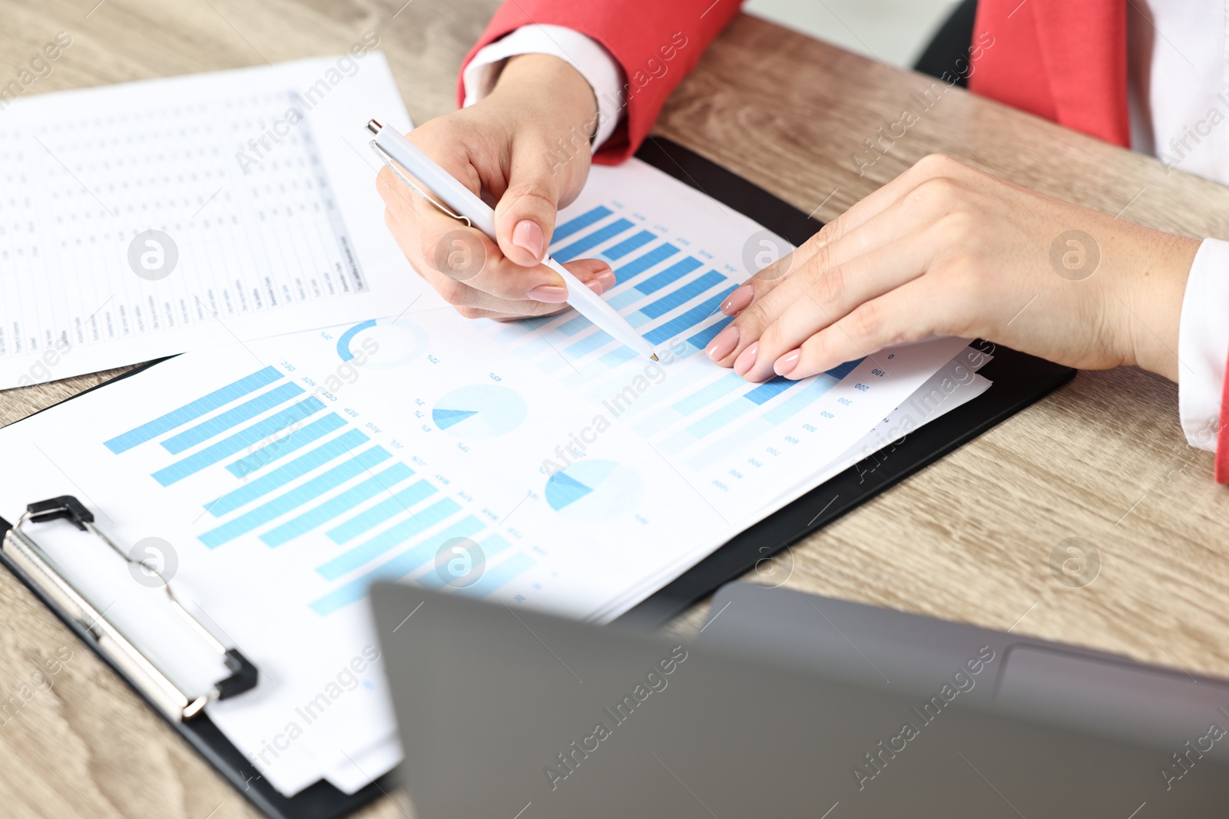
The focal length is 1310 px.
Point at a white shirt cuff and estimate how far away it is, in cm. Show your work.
Pixel: (567, 53)
Endpoints: (478, 51), (621, 84)
Span in pixels = √((621 - 478)² + (84 - 51)²) = 147 px
True span ≈ 5.8 cm
Distance = focal length · true span / span in pixels = 1310 · 5.8 / 147 = 51.7 cm
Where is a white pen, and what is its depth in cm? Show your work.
Pixel: (485, 225)
Endpoints: (368, 127), (655, 358)
Span in pixels = √((655 - 368)² + (358 - 127)²) = 368 px
True span ≈ 11.9 cm
Distance = focal length · true span / span in pixels = 1310 · 11.9 / 368 = 42.4 cm
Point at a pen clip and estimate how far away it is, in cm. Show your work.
Pixel: (415, 186)
Endpoints: (372, 146), (472, 226)
Span in pixels = √((472 - 372)² + (226 - 146)²) = 128 px
True span ≈ 4.2 cm
Distance = focal length · true span / span in pixels = 1310 · 4.2 / 128 = 43.0 cm
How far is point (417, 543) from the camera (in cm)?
36.7
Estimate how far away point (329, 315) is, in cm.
44.5
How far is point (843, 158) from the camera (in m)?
0.525
